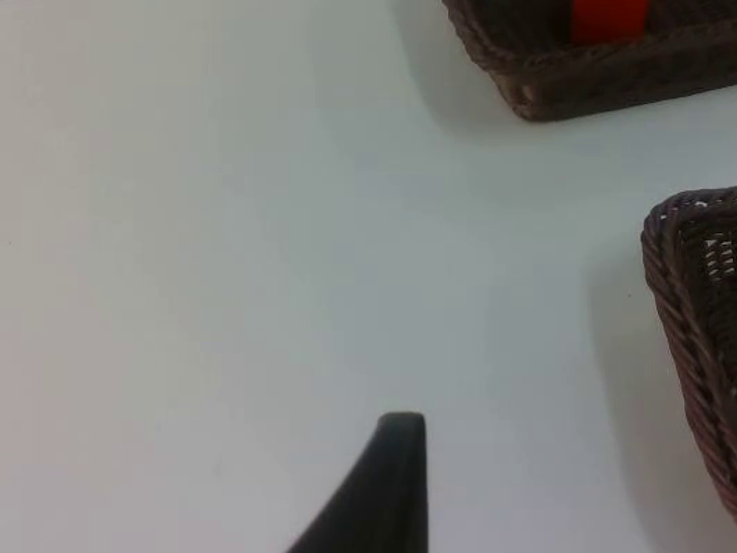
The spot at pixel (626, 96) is 1.6 cm above the work surface.
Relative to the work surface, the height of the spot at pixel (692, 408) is 6.0 cm.
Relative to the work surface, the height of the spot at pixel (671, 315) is 6.3 cm.
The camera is 39.6 cm above the work surface.
